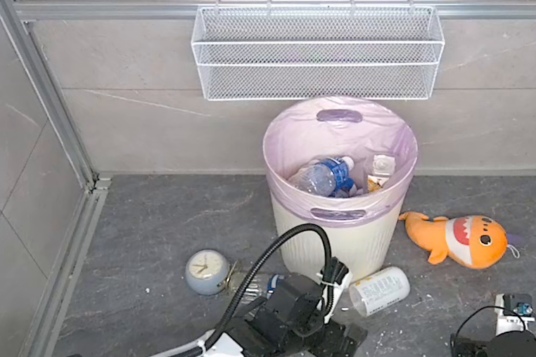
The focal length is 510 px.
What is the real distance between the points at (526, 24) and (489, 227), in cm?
39.2
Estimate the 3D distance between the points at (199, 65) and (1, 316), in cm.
58.9
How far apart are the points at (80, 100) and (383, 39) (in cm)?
65.6
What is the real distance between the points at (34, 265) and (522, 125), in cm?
109.7
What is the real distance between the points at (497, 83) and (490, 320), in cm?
49.0
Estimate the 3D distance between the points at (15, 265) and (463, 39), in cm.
96.5
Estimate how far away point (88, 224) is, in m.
1.17
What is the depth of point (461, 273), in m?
1.05
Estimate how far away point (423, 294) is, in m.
1.03
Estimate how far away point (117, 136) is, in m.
1.17
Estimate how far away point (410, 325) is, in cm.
98.3
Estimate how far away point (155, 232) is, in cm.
112.2
